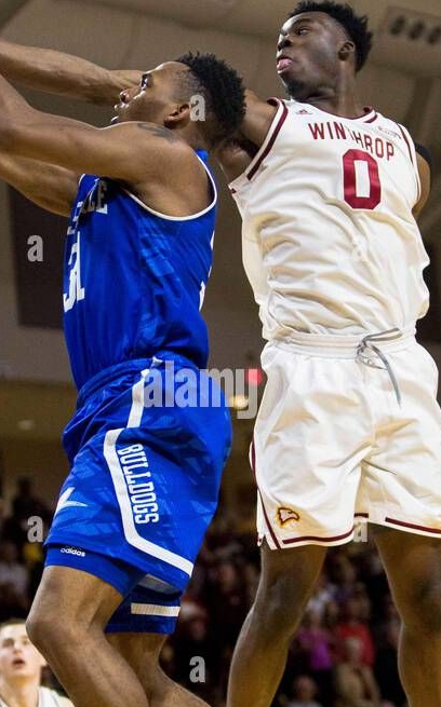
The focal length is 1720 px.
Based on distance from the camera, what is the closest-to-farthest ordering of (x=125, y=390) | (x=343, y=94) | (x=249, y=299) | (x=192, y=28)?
(x=125, y=390), (x=343, y=94), (x=192, y=28), (x=249, y=299)

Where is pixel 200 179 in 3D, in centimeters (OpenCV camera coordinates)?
(-6, -48, 483)

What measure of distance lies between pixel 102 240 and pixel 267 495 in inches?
37.4

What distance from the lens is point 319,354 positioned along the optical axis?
17.2 ft

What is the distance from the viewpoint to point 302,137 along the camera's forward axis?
5.32 metres

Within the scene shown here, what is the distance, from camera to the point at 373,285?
5325 millimetres

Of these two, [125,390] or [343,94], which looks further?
[343,94]

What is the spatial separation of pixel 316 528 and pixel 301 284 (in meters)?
0.76

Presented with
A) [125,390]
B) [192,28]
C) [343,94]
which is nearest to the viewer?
[125,390]

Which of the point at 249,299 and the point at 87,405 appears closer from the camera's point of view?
the point at 87,405

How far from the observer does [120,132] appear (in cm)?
465

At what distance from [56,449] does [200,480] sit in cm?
1926

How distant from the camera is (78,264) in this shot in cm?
483

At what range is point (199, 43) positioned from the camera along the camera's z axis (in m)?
16.7

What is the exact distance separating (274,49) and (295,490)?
40.7 ft

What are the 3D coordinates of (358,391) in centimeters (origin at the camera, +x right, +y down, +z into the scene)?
(41, 11, 518)

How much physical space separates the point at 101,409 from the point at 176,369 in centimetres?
23

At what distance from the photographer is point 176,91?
4926mm

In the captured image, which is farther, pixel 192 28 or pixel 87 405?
pixel 192 28

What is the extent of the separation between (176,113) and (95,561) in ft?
4.33

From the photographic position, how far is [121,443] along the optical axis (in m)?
4.54

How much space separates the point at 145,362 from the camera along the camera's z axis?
466cm

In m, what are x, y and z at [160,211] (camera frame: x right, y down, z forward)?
(-0.16, -0.39, 4.74)
